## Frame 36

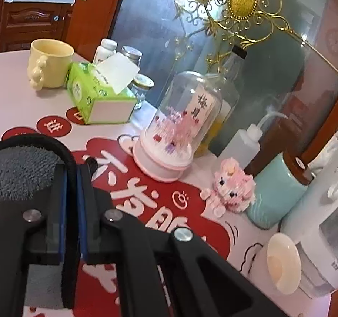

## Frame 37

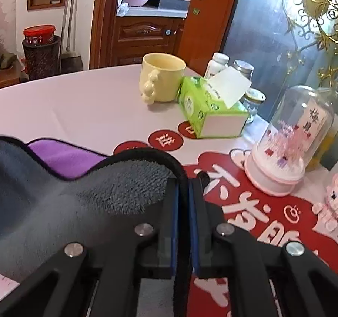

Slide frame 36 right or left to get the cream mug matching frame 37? right
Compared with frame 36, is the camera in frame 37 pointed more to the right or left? left
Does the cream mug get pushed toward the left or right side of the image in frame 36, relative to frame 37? left
